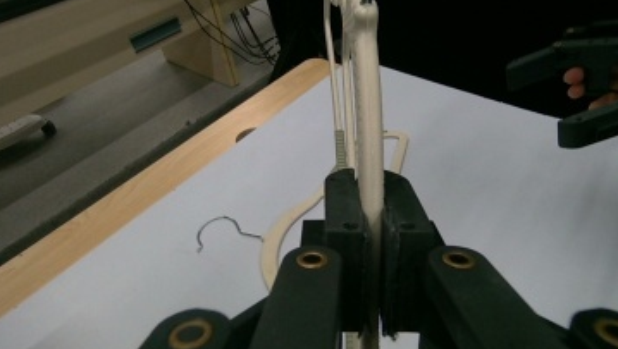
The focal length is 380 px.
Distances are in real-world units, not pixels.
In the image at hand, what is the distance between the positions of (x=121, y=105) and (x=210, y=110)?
47.5cm

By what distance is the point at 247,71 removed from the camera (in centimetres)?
192.4

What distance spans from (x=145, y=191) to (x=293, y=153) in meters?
0.213

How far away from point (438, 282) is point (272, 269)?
13.21 inches

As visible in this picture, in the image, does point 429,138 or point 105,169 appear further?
point 105,169

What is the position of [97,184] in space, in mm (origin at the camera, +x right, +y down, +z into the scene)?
(-806, 40, 1456)

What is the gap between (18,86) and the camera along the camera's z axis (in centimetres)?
121.7

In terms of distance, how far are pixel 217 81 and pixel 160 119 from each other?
34.8 cm

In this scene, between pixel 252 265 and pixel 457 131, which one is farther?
pixel 457 131

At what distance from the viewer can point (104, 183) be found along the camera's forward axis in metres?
1.455

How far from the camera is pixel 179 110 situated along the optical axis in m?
1.748

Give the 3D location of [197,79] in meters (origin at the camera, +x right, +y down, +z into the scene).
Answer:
(-0.563, -0.478, 1.918)

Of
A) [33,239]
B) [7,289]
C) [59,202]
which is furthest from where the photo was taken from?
[59,202]

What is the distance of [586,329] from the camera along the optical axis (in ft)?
0.177

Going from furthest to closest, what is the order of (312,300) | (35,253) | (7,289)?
(35,253) > (7,289) > (312,300)

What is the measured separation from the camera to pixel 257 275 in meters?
0.387

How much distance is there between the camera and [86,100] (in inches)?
75.00

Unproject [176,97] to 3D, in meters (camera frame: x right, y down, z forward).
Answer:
(-0.636, -0.373, 1.829)

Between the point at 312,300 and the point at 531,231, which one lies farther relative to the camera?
the point at 531,231

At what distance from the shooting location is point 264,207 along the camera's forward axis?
0.454 m

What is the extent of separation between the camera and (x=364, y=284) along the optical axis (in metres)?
0.083

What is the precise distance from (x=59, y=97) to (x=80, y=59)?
148 mm

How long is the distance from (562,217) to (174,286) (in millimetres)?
417
